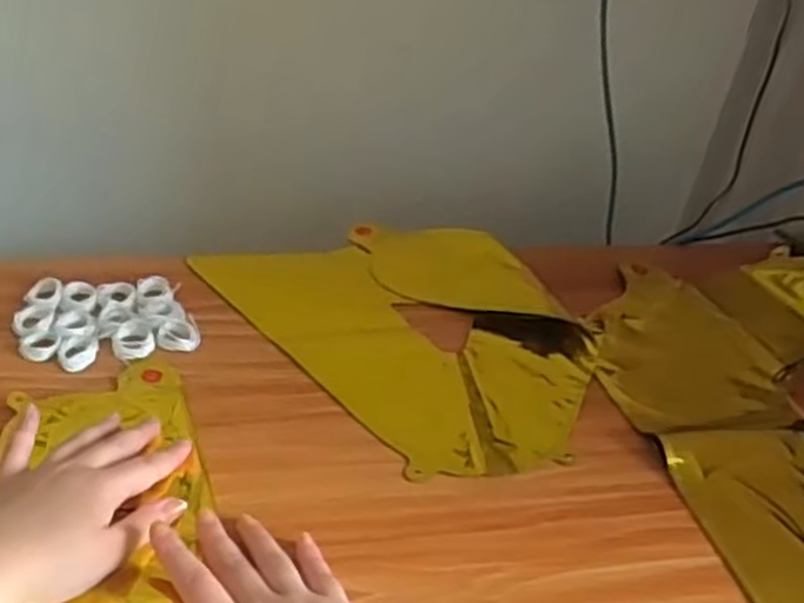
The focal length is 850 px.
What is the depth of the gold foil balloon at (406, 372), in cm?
67.3
